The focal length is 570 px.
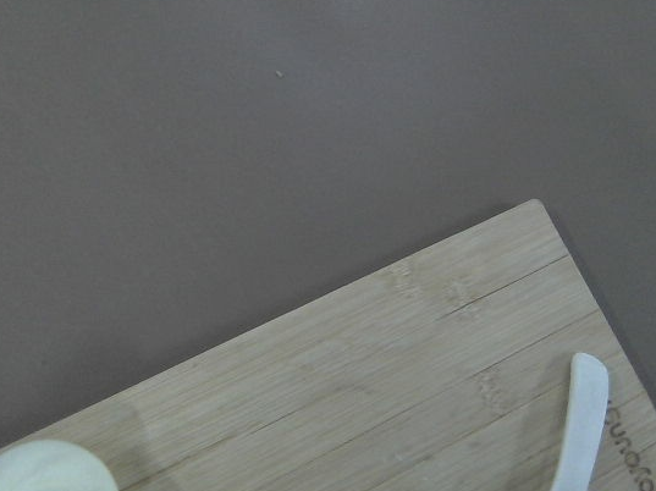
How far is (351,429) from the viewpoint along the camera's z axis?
0.839ft

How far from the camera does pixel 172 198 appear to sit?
0.288 metres

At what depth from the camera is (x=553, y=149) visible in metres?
0.317

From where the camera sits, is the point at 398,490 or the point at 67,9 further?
the point at 67,9

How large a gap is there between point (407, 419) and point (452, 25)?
0.728ft

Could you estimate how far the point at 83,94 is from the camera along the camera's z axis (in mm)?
296

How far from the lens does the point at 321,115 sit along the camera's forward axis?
0.307 metres

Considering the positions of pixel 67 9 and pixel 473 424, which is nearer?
pixel 473 424

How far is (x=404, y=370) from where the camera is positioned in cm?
26.4

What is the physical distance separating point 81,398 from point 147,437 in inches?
1.55

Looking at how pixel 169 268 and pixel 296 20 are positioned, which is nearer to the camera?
pixel 169 268

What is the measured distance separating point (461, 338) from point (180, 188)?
158 millimetres

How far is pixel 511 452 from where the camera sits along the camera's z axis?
260 mm

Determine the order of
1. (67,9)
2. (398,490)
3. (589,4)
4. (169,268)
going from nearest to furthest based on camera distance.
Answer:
(398,490)
(169,268)
(67,9)
(589,4)

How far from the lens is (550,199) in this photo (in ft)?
1.016

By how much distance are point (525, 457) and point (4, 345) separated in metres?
0.246

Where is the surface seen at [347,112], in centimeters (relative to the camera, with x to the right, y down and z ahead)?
(1.1, -7.2, 30.9)

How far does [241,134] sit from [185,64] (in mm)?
50

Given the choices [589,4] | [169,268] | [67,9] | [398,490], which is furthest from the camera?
[589,4]

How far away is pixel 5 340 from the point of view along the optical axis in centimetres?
26.3

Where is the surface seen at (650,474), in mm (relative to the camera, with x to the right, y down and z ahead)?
(153, 109, 265)

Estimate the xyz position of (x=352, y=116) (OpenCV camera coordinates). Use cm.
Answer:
(1.3, -7.0, 30.9)

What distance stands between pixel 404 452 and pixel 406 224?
0.370ft
